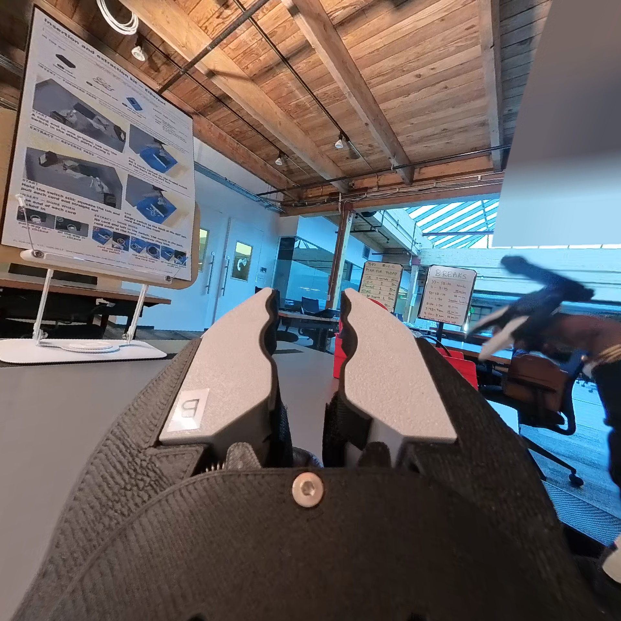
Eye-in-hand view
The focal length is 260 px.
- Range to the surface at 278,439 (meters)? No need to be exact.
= 0.2
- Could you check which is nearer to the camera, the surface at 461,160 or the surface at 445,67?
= surface at 445,67
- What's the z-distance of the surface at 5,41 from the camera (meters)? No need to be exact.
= 3.2
